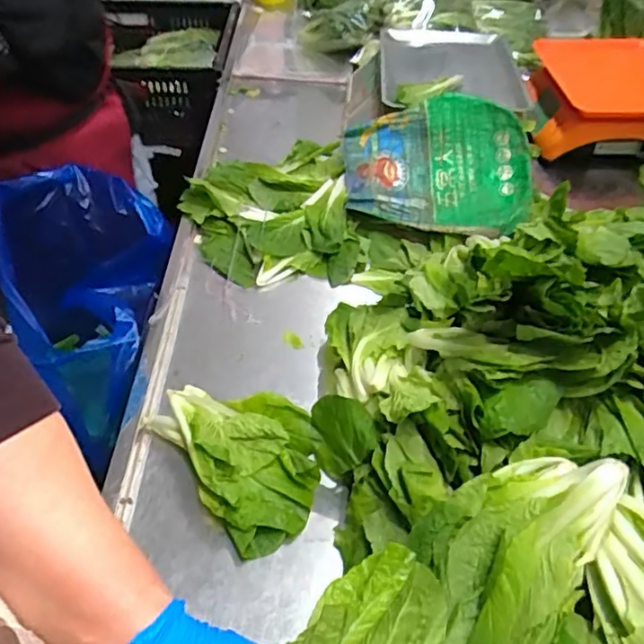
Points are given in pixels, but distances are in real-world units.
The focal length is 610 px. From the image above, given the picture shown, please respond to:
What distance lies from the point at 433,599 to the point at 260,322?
1.558 ft

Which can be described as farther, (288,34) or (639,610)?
(288,34)

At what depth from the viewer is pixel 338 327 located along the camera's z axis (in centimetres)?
74.3

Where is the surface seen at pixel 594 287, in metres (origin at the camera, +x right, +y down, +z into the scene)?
(0.256, -0.032, 0.572)

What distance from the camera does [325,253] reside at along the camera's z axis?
0.850m

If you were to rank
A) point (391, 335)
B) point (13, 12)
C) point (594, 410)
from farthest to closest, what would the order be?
point (13, 12) > point (391, 335) > point (594, 410)

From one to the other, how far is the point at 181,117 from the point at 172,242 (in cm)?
60.1

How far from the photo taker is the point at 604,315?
22.08 inches

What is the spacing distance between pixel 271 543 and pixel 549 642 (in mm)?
257

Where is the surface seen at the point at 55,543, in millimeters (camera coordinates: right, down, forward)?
(-137, 114, 315)

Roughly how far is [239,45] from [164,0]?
280mm

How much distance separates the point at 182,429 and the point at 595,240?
0.543 meters

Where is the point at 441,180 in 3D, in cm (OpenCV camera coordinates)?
(18.2, -21.7, 93.4)

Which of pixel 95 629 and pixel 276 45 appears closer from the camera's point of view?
pixel 95 629

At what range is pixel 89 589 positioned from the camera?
0.317 meters

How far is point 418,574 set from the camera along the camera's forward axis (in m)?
0.373

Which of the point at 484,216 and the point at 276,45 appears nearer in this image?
the point at 484,216

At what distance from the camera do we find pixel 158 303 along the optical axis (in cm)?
78.9

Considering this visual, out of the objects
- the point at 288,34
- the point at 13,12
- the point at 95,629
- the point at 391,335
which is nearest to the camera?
the point at 95,629

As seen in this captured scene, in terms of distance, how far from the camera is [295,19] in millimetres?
1407

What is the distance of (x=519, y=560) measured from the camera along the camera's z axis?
1.463 ft

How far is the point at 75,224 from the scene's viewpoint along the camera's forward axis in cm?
92.1

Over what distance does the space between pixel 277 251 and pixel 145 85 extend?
2.385 feet
